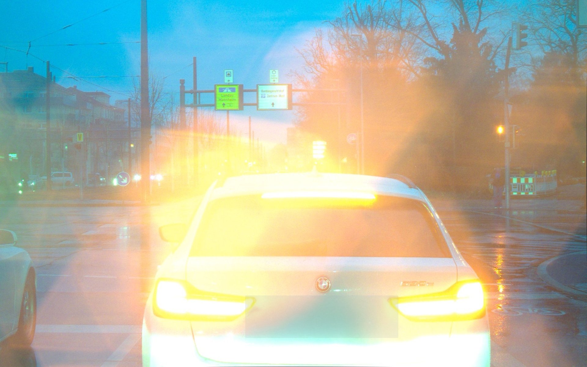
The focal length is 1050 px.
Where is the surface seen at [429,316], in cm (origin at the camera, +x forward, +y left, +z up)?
(489, -64, -63)

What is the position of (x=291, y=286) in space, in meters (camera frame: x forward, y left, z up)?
(4.87, 0.00, -0.49)

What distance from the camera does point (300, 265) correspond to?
4.86m

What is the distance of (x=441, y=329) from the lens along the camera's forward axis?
4.88 m

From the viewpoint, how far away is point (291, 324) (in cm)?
482

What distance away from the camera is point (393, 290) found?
191 inches

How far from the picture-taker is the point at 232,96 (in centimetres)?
6923

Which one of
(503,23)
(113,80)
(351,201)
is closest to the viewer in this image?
(351,201)

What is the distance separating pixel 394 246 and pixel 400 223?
118 millimetres

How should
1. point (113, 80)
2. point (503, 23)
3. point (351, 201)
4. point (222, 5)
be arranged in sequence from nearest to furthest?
point (351, 201)
point (503, 23)
point (113, 80)
point (222, 5)

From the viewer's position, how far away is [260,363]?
4840mm

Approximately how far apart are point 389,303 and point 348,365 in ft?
1.11

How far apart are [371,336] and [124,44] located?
135 ft

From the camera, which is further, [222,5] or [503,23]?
[222,5]

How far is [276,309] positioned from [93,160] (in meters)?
45.0

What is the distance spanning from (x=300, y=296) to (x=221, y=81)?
64.9m

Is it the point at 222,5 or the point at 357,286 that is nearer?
the point at 357,286

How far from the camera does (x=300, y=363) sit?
4.84 m

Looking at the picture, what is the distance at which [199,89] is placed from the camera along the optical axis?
69059mm

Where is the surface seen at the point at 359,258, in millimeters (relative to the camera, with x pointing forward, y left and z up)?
(4931, -320, -370)

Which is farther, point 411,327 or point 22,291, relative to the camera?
point 22,291

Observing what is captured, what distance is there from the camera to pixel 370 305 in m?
4.87

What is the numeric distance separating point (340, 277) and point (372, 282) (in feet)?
0.50
